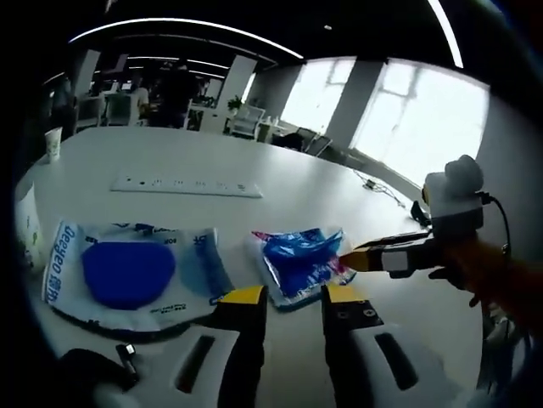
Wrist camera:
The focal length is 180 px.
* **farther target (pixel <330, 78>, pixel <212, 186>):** Pixel <330, 78>.
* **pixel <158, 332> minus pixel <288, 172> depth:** -47.5cm.
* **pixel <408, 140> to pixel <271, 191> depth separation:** 136.2cm.
